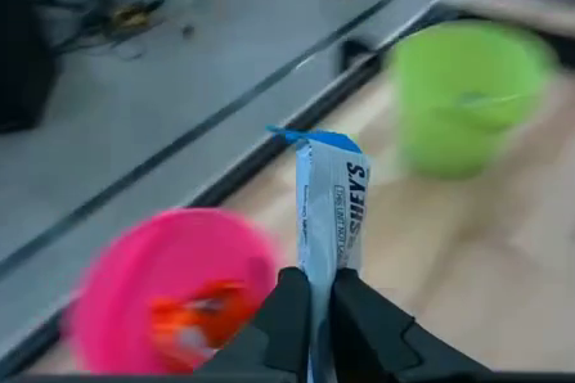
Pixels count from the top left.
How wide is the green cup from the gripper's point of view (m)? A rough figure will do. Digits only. 0.13
